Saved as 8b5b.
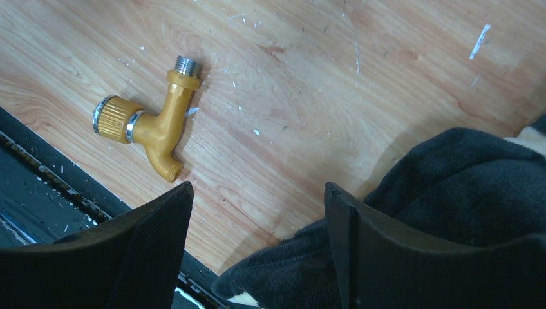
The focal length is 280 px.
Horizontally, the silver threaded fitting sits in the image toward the left.
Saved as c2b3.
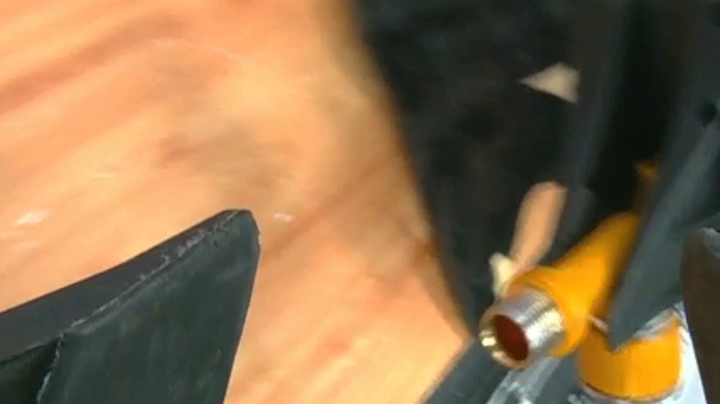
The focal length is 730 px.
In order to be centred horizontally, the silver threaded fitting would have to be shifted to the left.
